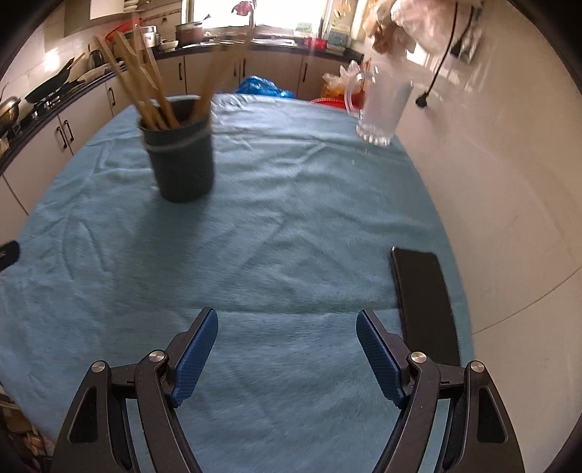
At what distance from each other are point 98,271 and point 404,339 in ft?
1.05

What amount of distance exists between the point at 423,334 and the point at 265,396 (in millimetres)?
157

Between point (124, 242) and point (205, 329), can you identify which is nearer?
point (205, 329)

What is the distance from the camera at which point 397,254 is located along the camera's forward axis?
22.8 centimetres

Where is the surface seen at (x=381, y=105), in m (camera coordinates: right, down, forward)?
(0.178, -0.274, 0.328)

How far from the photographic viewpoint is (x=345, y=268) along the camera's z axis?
219 mm

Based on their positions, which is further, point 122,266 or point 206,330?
point 122,266

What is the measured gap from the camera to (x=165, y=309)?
171mm

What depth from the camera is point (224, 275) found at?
0.647 ft

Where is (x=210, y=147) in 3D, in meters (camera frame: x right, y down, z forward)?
(-0.082, -0.110, 0.209)

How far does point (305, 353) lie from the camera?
0.17 m

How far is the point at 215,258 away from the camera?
20.5 centimetres

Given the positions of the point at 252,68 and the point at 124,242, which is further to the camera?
the point at 252,68

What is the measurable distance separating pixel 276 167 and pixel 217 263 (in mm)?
160

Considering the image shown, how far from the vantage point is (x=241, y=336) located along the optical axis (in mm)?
170

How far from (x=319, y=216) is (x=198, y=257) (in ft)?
0.46

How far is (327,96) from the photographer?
942 mm

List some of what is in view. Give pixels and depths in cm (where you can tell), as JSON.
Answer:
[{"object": "black phone", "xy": [426, 298], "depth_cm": 20.2}, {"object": "clear glass mug", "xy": [382, 105]}]
